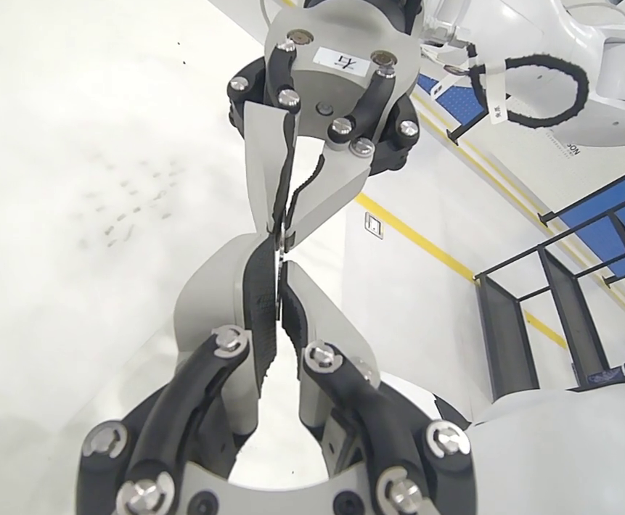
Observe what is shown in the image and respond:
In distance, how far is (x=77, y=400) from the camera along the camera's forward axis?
183 millimetres

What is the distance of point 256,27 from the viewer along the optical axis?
214.1 centimetres

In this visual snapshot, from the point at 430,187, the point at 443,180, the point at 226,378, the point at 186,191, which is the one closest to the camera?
the point at 226,378

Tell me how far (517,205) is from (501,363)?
2.31 meters

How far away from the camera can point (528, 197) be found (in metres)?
3.85

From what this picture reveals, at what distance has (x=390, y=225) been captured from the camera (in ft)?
6.74

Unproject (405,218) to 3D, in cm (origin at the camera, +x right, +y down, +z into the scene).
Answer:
(56.2, -23.5, 216.1)

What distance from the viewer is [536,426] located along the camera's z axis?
0.36m

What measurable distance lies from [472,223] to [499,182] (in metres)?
1.07

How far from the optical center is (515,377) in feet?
6.41

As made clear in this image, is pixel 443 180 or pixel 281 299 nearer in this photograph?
pixel 281 299

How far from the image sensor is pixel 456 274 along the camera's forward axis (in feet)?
7.62

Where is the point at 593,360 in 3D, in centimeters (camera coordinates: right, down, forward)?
(123.3, 45.0, 154.0)

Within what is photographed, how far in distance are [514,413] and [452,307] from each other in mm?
1795

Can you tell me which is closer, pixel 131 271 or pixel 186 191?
pixel 131 271

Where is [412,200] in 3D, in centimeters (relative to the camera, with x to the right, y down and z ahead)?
(65.7, -37.4, 234.8)

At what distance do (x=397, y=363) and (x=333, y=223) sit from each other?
1262 millimetres

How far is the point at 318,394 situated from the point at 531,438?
0.39m

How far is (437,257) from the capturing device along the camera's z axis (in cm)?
223.2

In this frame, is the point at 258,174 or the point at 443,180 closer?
the point at 258,174

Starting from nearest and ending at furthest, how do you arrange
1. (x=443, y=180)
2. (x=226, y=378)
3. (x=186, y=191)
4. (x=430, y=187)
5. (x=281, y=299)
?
1. (x=226, y=378)
2. (x=281, y=299)
3. (x=186, y=191)
4. (x=430, y=187)
5. (x=443, y=180)

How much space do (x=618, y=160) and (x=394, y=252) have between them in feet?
10.28

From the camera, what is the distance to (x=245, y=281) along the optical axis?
0.323 feet
